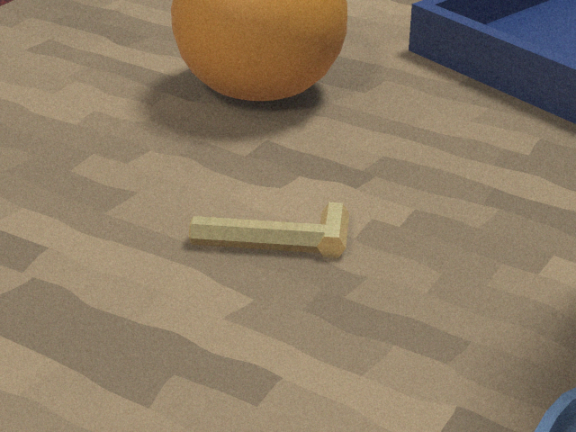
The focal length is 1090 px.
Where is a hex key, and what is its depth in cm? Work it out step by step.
Pixel: (276, 233)
Opposite edges: (189, 230), (346, 230)
Apparent size = 346 − 189 = 157 px
True size ≈ 4.8 cm
Depth = focal length × true size ÷ apparent size = 1090 × 4.8 ÷ 157 = 33.3 cm
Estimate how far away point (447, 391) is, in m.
0.282
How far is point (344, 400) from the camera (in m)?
0.278
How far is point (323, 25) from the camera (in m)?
0.391
